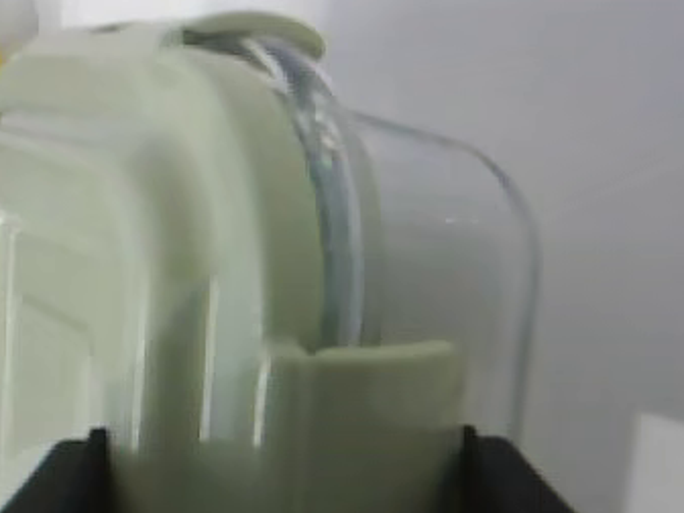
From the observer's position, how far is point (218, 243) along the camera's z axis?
0.345ft

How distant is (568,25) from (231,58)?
0.059 metres

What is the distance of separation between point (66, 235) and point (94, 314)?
1.3 cm

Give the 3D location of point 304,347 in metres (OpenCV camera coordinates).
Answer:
(-0.004, 0.009, 0.101)

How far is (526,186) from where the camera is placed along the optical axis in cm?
15.6

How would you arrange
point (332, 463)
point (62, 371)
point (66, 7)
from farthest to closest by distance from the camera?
point (66, 7), point (62, 371), point (332, 463)

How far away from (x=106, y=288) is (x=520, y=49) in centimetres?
7.6

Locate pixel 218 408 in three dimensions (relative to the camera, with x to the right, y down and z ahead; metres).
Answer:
(-0.013, 0.016, 0.102)

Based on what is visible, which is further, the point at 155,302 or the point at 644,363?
the point at 644,363

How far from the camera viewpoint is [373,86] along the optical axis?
18.0 centimetres

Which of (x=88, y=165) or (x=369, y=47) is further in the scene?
(x=369, y=47)

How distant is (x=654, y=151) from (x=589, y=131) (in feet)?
0.036

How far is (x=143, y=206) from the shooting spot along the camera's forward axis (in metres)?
0.109

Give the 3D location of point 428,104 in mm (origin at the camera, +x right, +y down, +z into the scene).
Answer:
(14, -26, 170)

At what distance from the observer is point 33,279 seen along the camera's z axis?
142mm

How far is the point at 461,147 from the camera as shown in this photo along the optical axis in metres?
0.165

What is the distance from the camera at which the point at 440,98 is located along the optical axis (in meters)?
0.168

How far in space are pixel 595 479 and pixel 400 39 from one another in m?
0.080

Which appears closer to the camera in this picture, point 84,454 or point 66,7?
point 84,454

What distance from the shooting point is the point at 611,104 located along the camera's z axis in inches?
5.71

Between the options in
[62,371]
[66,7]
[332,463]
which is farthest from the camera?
[66,7]

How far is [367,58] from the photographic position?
0.593ft
